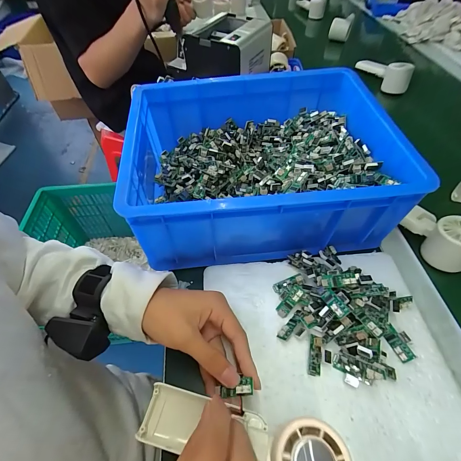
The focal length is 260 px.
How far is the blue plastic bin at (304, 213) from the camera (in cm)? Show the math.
Edges: (113, 207), (437, 174)
Real span ≈ 46.5 cm
Span in pixels = √((437 - 113)² + (207 - 174)²) = 326 px
Depth = focal length · real span / span in pixels = 260 · 46.5 / 326 = 37.1 cm
